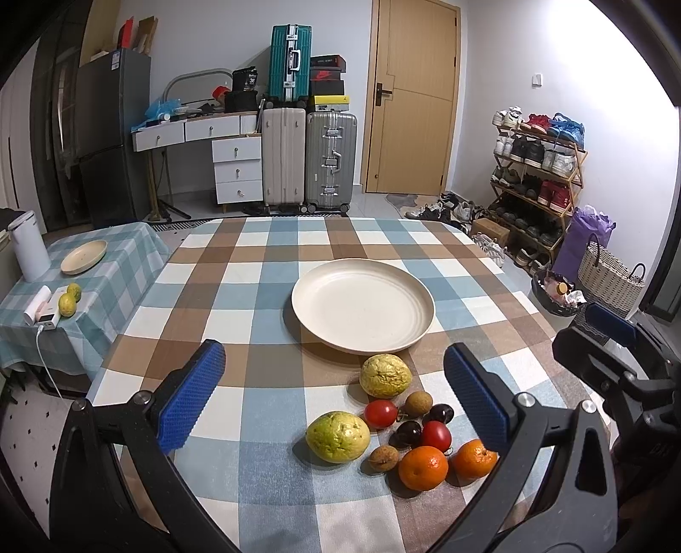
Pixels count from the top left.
Between the spot at (146, 115) and the spot at (430, 398), which is nearer the lens?
=> The spot at (430, 398)
camera to the spot at (130, 195) distance pls
=> 1.48 m
Need depth of the spot at (248, 89) from the camera.
=> 1.42 m
I'd like the distance from the camera to the spot at (410, 315).
=> 0.36 m
I'd like the distance from the camera to the spot at (270, 167).
=> 1.70 m
